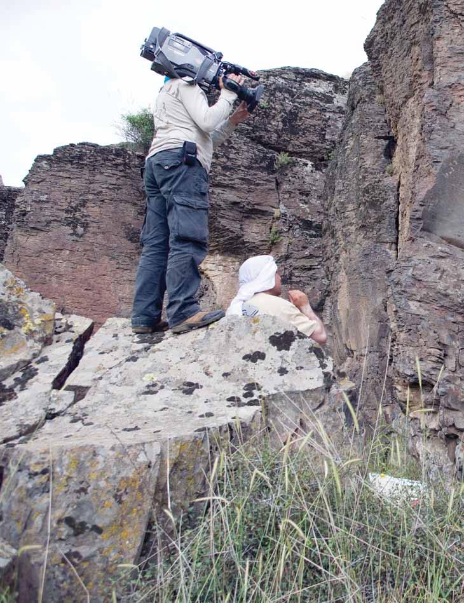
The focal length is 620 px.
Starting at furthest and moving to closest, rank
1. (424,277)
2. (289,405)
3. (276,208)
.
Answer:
(276,208) > (424,277) > (289,405)

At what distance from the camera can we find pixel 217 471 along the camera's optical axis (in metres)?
2.33

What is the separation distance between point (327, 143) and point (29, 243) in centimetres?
370

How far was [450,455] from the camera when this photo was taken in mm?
3564

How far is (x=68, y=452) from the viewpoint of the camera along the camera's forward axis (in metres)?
2.25

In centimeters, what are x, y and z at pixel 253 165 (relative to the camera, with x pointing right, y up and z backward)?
(25, 158, -721)

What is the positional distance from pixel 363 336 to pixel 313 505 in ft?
11.2

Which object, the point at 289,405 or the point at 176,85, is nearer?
the point at 289,405

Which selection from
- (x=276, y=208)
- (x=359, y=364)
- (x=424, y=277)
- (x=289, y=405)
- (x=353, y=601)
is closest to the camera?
(x=353, y=601)

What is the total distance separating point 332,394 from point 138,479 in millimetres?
1190

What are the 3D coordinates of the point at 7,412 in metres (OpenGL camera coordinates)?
(-1.05, -0.52, -2.90)

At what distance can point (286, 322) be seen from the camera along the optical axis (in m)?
3.40

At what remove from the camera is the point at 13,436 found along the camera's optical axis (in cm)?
266

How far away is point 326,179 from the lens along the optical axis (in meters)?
6.89

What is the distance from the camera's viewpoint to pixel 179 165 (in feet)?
12.9

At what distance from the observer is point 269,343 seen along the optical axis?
3.30 m

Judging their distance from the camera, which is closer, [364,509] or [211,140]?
[364,509]

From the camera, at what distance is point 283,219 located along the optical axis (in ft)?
23.3

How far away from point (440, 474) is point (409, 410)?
1.49m

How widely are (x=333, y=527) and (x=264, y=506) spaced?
25 cm

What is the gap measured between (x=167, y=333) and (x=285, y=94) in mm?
4708

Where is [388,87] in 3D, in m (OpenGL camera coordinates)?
(1.37, 1.87, -5.41)

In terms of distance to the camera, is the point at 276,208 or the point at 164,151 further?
the point at 276,208
